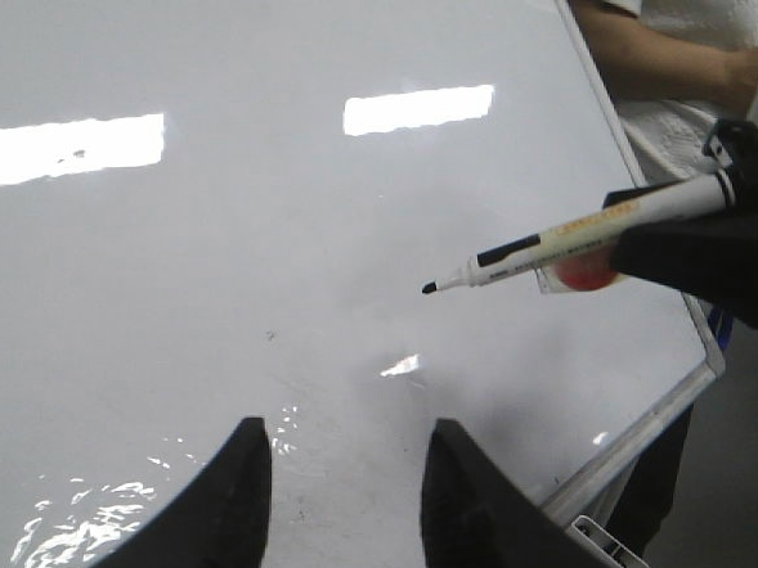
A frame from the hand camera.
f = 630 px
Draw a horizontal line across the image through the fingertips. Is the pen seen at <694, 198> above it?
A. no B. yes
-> B
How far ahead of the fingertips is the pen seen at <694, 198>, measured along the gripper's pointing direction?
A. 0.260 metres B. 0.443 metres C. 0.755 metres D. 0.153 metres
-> D
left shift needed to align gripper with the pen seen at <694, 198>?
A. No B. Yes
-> A
